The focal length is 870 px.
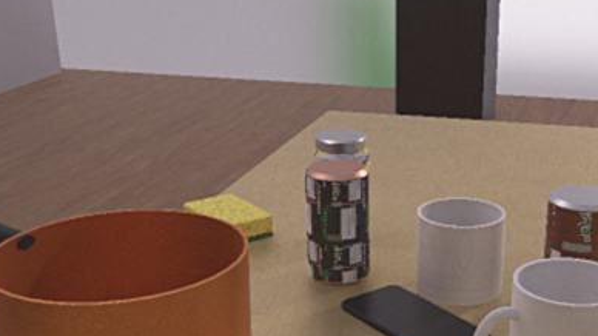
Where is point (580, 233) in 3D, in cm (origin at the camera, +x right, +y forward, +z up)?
(27.2, 82.2, -6.2)

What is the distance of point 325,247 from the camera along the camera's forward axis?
0.911 metres

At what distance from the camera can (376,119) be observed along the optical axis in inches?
64.18

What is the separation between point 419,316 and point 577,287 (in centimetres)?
18.8

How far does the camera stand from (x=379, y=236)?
105.8cm

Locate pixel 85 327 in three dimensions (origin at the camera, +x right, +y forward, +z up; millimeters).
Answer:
(-148, 642, -113)

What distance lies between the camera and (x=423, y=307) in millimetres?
846

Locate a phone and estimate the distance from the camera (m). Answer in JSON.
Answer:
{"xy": [413, 322], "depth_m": 0.815}

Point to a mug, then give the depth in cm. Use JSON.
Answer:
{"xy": [460, 252], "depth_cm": 84.7}

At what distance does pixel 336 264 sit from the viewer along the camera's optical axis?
0.913 m

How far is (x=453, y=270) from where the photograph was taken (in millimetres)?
854

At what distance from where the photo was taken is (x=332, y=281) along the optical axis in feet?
3.017

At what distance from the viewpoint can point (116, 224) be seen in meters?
0.825

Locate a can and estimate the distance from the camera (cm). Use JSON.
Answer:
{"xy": [338, 221], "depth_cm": 89.9}
